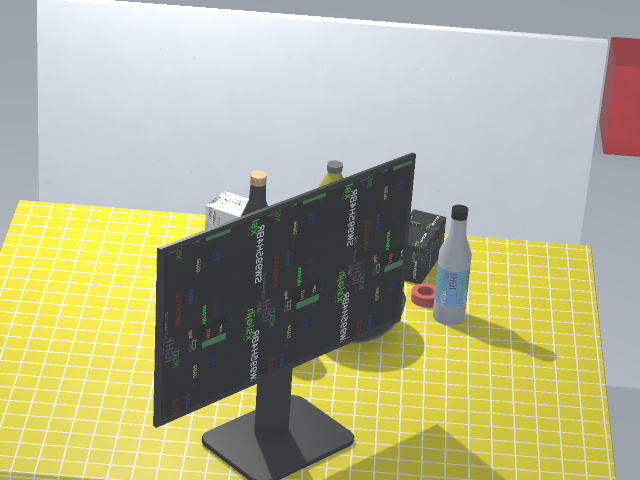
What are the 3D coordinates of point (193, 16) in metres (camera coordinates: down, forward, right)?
(-0.455, 4.243, -0.257)

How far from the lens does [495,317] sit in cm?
388.5

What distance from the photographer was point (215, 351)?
329.5 cm

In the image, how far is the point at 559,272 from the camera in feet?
13.25

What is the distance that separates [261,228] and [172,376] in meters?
0.27

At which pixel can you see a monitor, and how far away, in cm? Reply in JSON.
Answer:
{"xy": [279, 312], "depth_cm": 336.1}

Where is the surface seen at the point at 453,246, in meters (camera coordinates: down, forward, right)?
(0.012, 3.779, 0.242)

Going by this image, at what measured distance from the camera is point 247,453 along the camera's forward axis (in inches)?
136.09

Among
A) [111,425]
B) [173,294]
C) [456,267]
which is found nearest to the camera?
[173,294]

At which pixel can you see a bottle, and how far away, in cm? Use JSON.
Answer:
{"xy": [453, 271], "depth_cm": 379.4}

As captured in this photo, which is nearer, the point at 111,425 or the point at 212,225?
the point at 111,425

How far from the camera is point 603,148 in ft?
20.56

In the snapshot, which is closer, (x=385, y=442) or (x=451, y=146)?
(x=385, y=442)

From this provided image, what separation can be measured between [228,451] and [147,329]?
1.334 feet

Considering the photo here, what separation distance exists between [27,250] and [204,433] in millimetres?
687

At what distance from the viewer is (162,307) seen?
3170 millimetres

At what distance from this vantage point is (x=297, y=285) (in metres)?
3.36

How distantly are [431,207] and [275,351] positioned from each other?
1.11 metres

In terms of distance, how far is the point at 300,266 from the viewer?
334.7 cm
